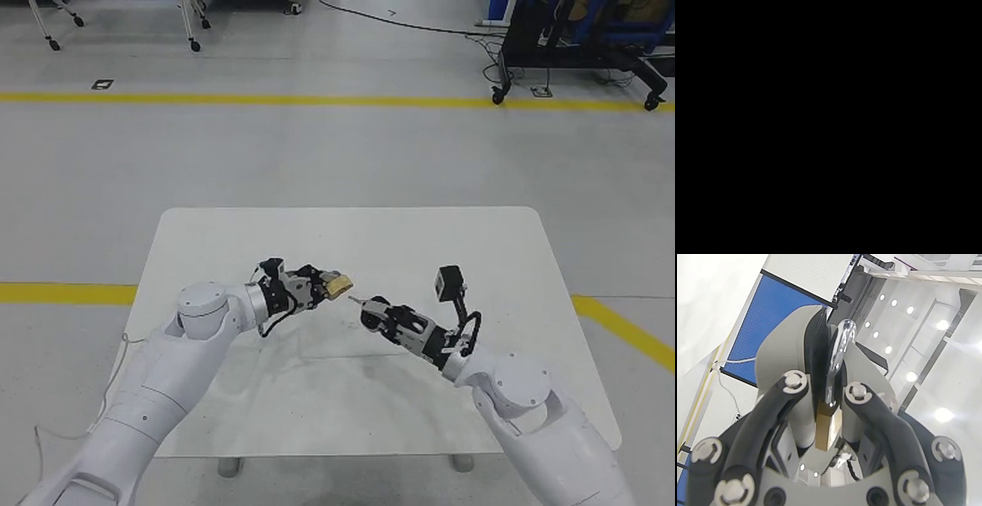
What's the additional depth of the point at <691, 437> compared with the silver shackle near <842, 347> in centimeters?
Around 394.7 centimetres.

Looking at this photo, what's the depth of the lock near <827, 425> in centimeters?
Around 12.6 centimetres.

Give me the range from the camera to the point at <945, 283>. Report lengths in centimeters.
Around 575.9 centimetres.

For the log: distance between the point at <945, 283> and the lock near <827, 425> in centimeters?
Around 679.7 centimetres.

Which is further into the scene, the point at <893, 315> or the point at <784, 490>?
The point at <893, 315>.

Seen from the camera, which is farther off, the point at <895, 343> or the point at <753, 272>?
The point at <895, 343>.

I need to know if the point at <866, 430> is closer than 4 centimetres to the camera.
Nope.

